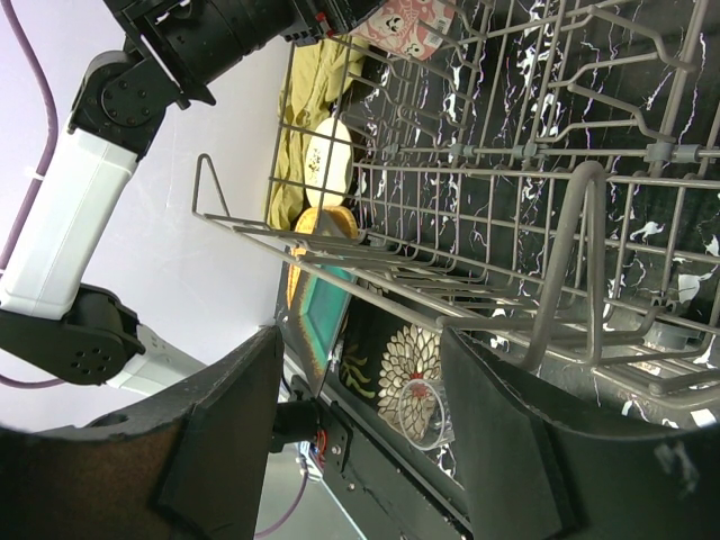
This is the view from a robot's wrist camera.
Estimate how far from the lens the cup at (423,413) is. Answer in a sentence. -> In this image, the depth of the cup at (423,413) is roughly 488 millimeters.
Checking alignment with the cup at (423,413): does the arm go left or right? Answer in a sentence. -> To center on the cup at (423,413), the arm must translate right.
